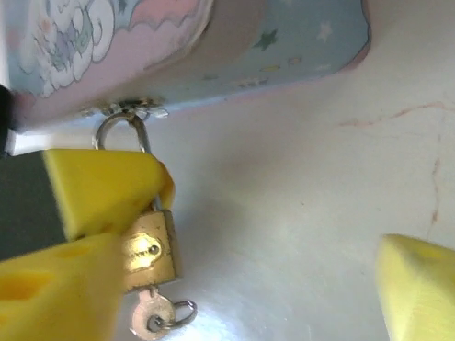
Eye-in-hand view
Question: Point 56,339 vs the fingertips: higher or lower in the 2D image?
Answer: Lower.

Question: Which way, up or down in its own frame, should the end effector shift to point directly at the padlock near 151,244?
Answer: Down.

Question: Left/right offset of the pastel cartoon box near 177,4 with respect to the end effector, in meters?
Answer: Left by 0.018 meters.

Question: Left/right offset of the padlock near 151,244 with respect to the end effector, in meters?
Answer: Left by 0.037 meters.

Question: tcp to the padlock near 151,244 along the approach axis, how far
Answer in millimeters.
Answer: 27 millimeters.

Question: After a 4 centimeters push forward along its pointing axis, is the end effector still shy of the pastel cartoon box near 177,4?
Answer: No.

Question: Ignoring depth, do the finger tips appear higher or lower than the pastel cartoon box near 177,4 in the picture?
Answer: Lower.

